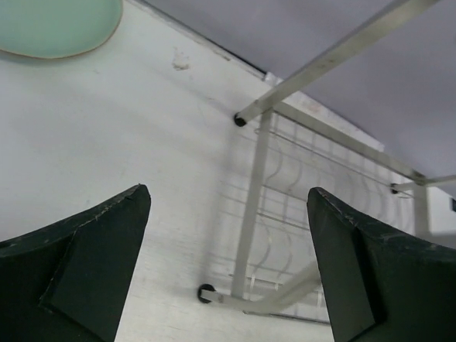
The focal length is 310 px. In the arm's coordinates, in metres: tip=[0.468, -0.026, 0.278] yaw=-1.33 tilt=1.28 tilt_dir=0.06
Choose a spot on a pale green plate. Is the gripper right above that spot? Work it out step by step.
Pale green plate: pixel (50, 9)
Spot straight below the gripper: (122, 236)
Offset right in the image ≈ -0.128 m
Offset up in the image ≈ 0.275 m
Image right, in the arm's axes = (cos(yaw), sin(yaw)) = (cos(-1.33), sin(-1.33)) = (0.238, -0.971)
Image up, in the arm's axes = (-sin(yaw), cos(yaw)) = (0.971, 0.238)
Move = offset right × image right + offset up × image up = -0.128 × (0.238, -0.971) + 0.275 × (0.971, 0.238) = (0.237, 0.190) m
Goal = tip + move = (0.468, -0.026) + (0.237, 0.190) = (0.705, 0.164) m
Distance to move = √(0.237² + 0.190²) = 0.304 m
Lined up (within 0.02 m)? 0.304 ≥ 0.02, so no
